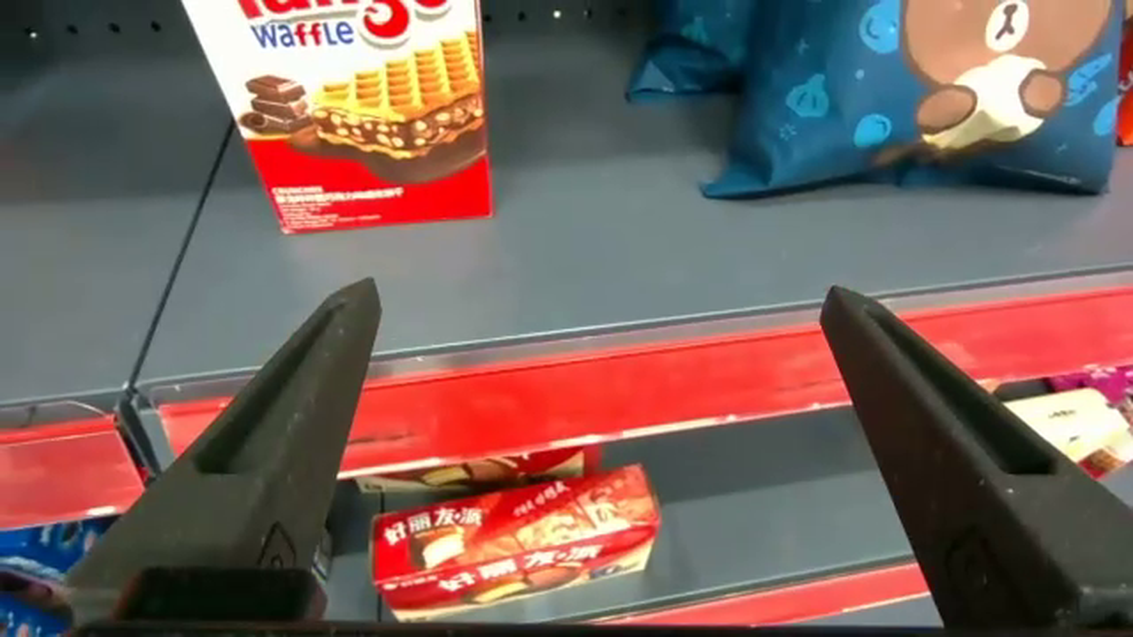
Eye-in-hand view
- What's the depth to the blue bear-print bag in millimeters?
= 246
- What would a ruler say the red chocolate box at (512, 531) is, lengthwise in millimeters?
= 237
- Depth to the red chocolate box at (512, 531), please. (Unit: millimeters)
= 480
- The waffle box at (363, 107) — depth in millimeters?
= 234
